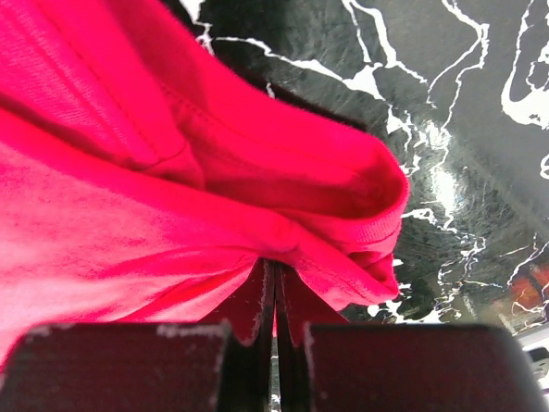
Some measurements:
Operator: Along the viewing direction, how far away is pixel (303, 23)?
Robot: Approximately 9.2 cm
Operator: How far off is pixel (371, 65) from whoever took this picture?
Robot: Approximately 10.3 cm
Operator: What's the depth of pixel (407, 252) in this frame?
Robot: Approximately 17.2 cm
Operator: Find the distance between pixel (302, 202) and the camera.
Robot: Approximately 13.0 cm
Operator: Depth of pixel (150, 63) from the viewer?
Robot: Approximately 9.1 cm
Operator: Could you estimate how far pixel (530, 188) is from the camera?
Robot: Approximately 15.7 cm
